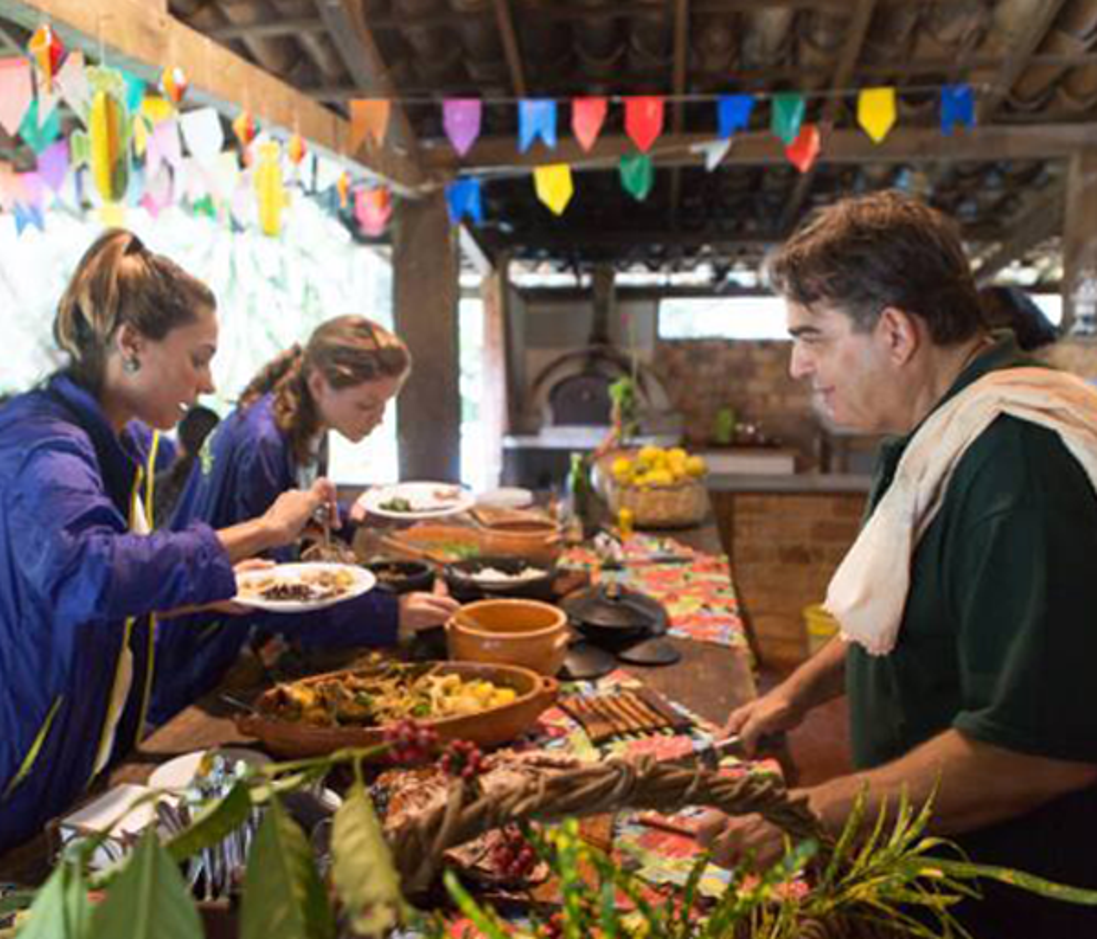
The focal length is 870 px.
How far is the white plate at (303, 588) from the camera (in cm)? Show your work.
Endpoints: (236, 590), (376, 584)
Actual size: about 28.8 cm
Size in the image = sqrt((376 - 236)^2 + (590 - 584)^2) = 140 px
Distance = focal length * actual size / size in the image = 870 * 28.8 / 140 = 179.0 cm
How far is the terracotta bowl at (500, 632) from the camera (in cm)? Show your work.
Endpoints: (445, 623), (567, 645)
Actual size: about 22.5 cm
Size in the image = sqrt((567 - 445)^2 + (645 - 623)^2) = 124 px
Distance = focal length * actual size / size in the image = 870 * 22.5 / 124 = 157.9 cm
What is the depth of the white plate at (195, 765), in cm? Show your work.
Endpoints: (148, 788), (263, 753)
Actual size: about 16.0 cm
Size in the image = sqrt((263 - 148)^2 + (788 - 753)^2) = 120 px
Distance = focal length * actual size / size in the image = 870 * 16.0 / 120 = 116.0 cm
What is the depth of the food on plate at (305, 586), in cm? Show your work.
Endpoints: (242, 589), (353, 582)
Actual size: about 22.3 cm
Size in the image = sqrt((353 - 242)^2 + (589 - 582)^2) = 111 px
Distance = focal length * actual size / size in the image = 870 * 22.3 / 111 = 174.8 cm
